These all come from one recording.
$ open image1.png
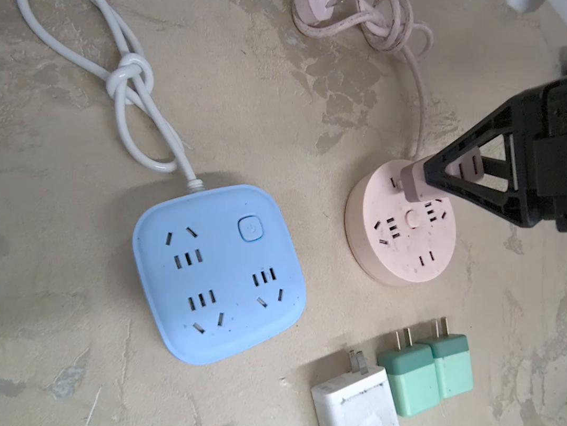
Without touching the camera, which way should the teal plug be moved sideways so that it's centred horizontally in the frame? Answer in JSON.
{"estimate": "left"}
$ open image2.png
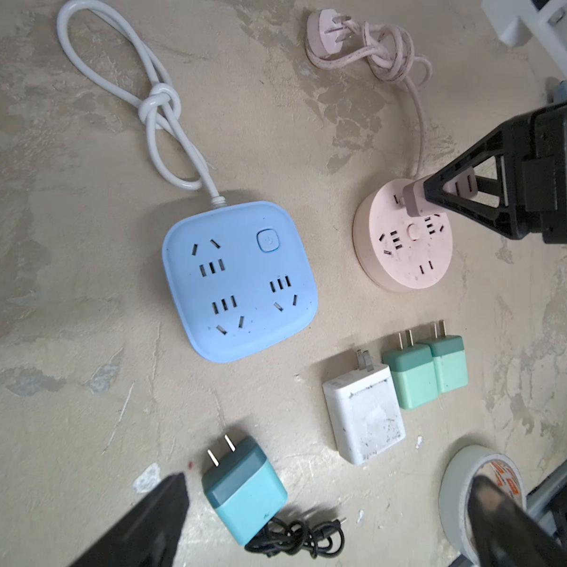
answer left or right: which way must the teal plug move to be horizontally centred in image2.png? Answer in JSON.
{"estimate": "left"}
